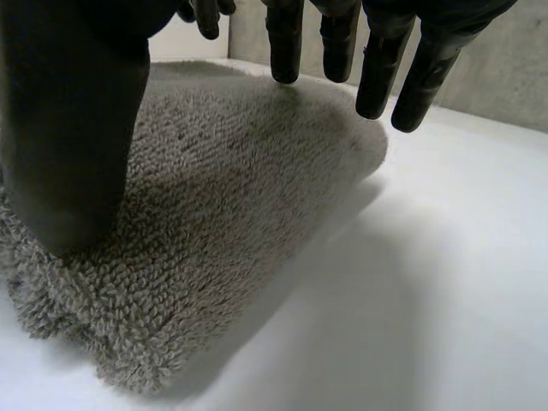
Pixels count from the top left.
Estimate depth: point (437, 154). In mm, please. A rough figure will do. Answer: 378
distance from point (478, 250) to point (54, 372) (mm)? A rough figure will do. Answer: 239
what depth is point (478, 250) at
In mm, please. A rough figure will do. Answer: 219
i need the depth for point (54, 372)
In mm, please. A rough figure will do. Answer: 128
